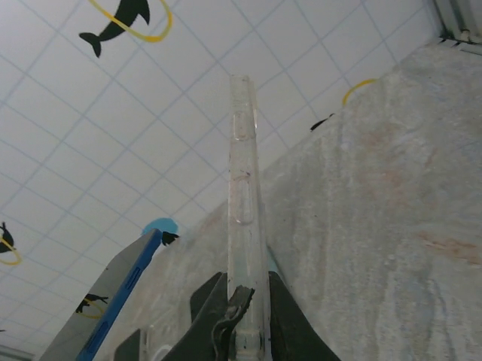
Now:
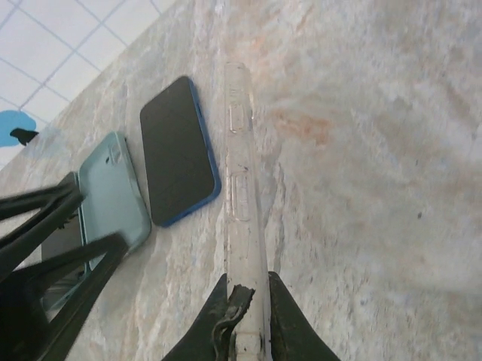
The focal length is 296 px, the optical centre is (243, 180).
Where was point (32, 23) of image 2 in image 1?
[197, 158]
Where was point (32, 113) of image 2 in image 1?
[178, 221]
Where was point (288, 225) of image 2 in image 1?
[455, 337]
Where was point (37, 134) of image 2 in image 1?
[177, 237]
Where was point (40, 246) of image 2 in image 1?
hidden
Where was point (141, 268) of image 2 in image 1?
out of view
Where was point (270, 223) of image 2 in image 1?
[435, 334]
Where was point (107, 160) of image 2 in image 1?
hidden
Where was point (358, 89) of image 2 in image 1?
out of view
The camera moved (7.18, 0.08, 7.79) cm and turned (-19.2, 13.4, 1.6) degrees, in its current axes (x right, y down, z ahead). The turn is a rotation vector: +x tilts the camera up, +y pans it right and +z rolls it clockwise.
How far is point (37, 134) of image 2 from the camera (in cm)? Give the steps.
Same point in image 1: (177, 237)
Lens distortion: small
Without the rotation = (177, 237) rotated by (19.2, -13.4, -1.6) degrees = (100, 140)
Shift in x = 100 - 37 = 63 px
Pixels from centre = 100 - 243 = -143 px
Depth = (focal length × move right - pixels from centre × move ahead) / shift = (296 × 7.18 - (-143) × 7.79) / 63 = (2125.28 - (-1113.97)) / 63 = 3239.25 / 63 = 51.4 cm
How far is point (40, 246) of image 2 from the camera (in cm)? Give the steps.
Same point in image 1: hidden, so can't triangulate
Estimated depth ≈ 33.9 cm
